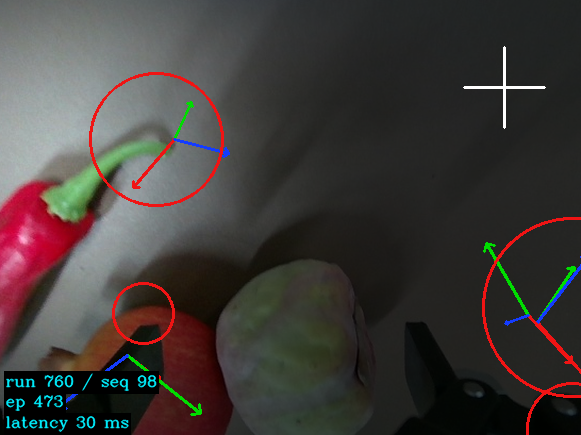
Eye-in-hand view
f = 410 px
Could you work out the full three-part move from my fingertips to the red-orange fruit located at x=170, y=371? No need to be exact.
left: 5 cm, then down: 2 cm, then back: 0 cm
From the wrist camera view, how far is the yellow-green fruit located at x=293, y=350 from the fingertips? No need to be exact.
1 cm
